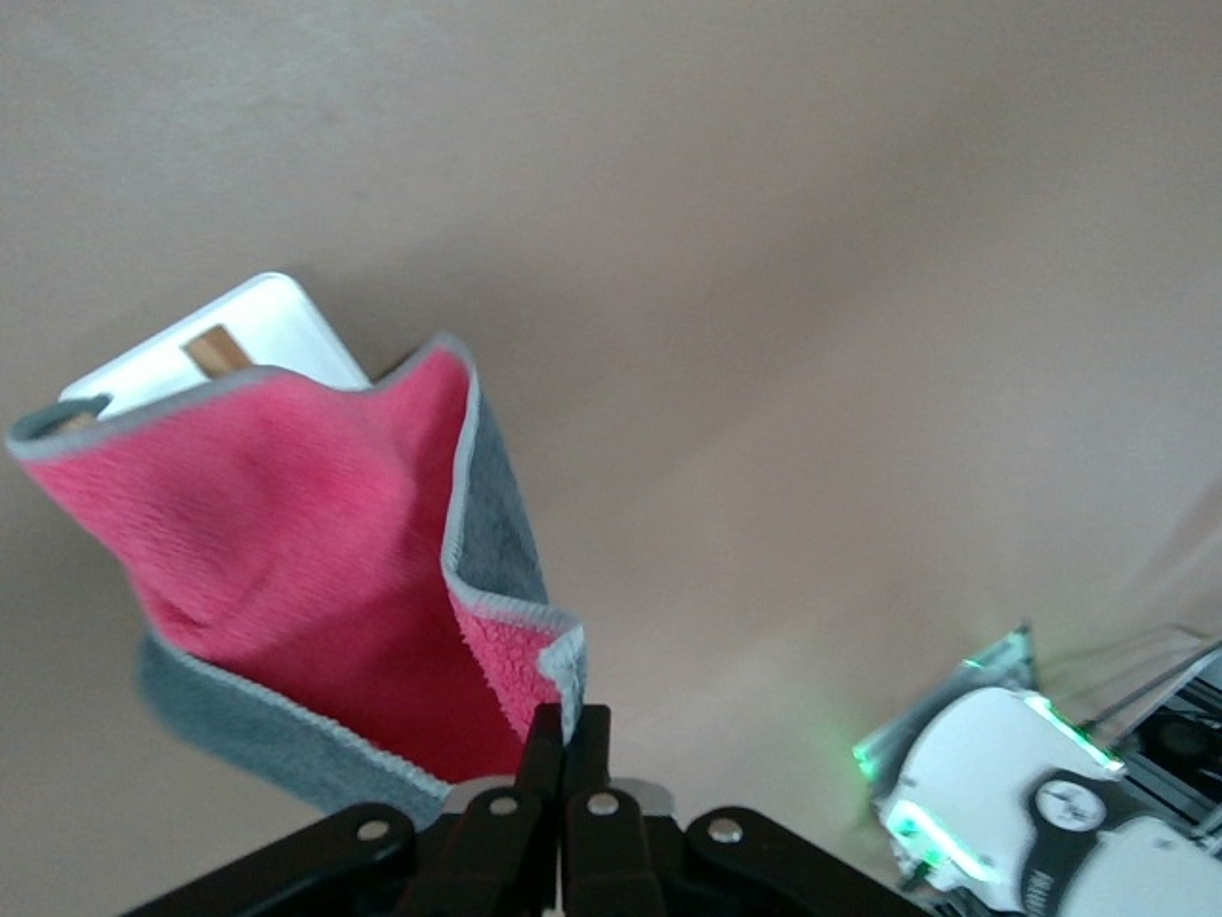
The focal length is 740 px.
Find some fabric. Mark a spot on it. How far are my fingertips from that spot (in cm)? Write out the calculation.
Where the fingertips would meet: at (570, 746), depth ≈ 16.4 cm
Fabric: at (325, 545), depth ≈ 23.5 cm
Forward = object depth − fingertip depth = 23.5 − 16.4 = 7.1 cm
Right of the fingertips ≈ -8.2 cm
Down from the fingertips ≈ -3.7 cm
Straight-line distance = √(forward² + right² + down²) = √(7.1² + (-8.2)² + (-3.7)²) = 11.5 cm
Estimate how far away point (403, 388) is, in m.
0.274
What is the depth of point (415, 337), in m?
0.352
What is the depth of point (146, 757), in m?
0.361
